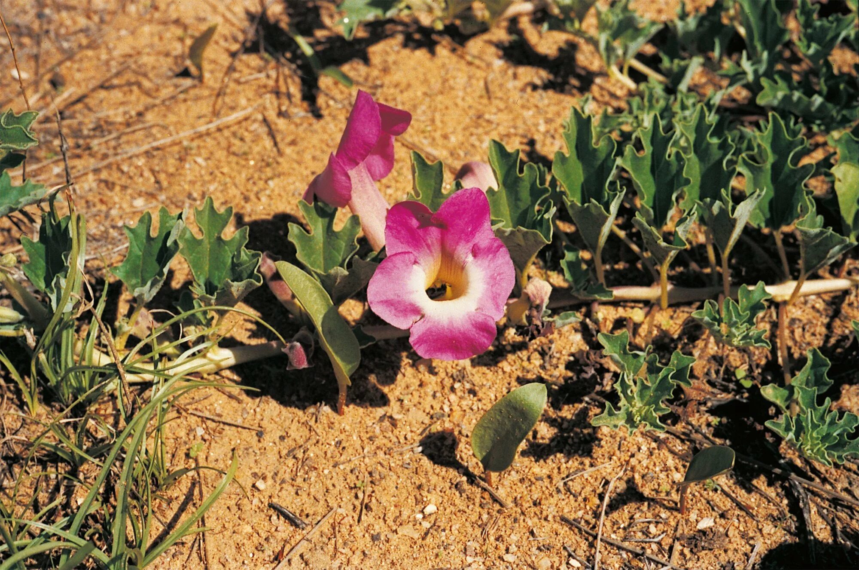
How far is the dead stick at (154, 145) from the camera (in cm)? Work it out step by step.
Edge pixels: (77, 172), (257, 107)
True span ≈ 6.5 cm
Span in pixels = sqrt((257 - 77)^2 + (172 - 107)^2) = 191 px
Focal length ≈ 2330 px
Distance = focal length * true span / span in pixels = 2330 * 6.5 / 191 = 79.3 cm
